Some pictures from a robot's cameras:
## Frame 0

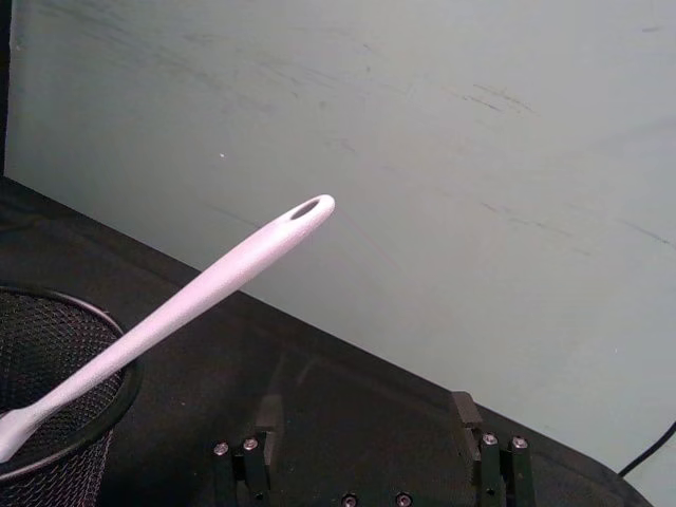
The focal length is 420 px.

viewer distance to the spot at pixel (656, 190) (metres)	0.590
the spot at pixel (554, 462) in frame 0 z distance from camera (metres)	0.578
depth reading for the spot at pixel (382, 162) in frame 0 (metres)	0.655
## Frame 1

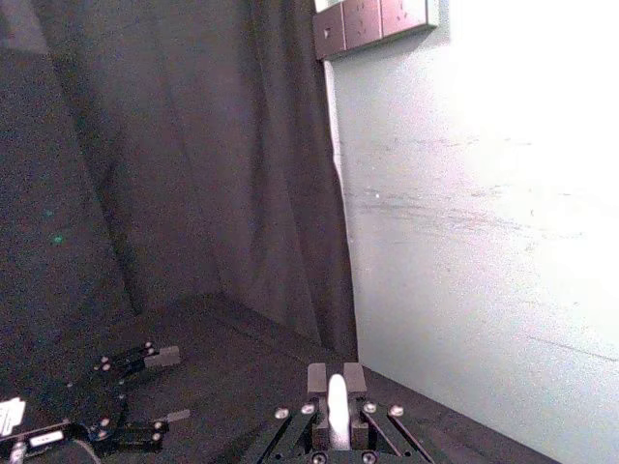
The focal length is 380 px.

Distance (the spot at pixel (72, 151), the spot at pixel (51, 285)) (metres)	0.251
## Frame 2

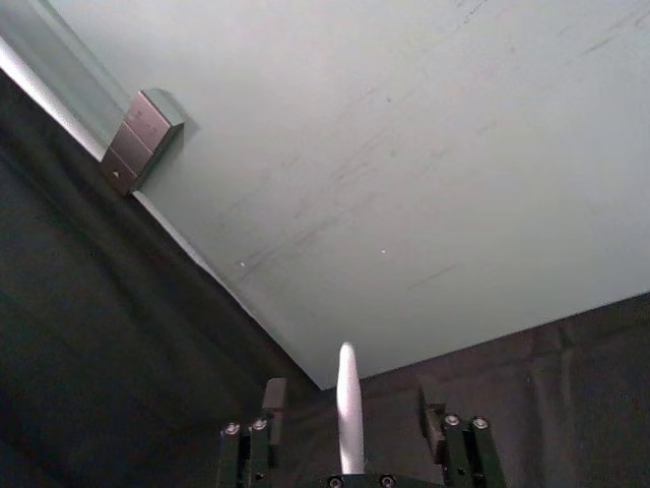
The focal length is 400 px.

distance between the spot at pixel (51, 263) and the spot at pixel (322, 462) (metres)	0.756
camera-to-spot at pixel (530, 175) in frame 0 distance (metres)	0.618
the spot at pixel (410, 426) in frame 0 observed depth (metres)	0.467
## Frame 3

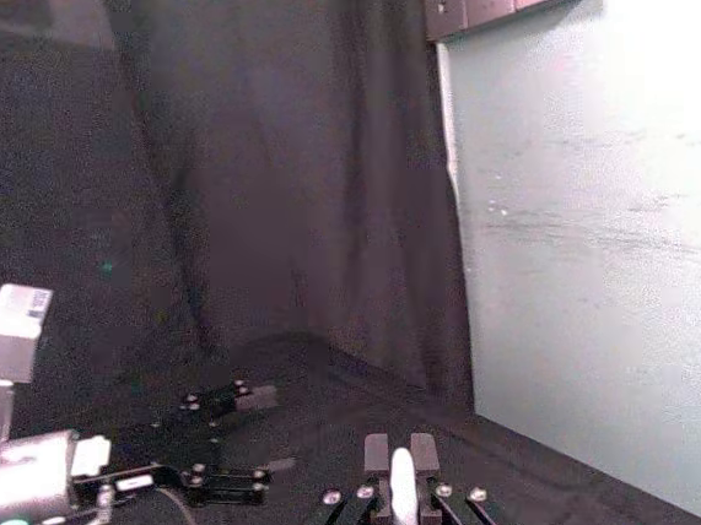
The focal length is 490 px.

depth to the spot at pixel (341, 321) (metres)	0.935
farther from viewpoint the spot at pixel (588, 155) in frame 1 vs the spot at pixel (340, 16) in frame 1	spot at pixel (340, 16) in frame 1
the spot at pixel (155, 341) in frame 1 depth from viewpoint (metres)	0.687
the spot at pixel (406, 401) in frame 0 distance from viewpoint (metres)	0.491
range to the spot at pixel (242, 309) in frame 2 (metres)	0.986
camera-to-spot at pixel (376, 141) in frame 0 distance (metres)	0.648
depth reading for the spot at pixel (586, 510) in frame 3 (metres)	0.393
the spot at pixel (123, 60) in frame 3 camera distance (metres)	0.700
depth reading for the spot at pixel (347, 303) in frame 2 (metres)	0.876
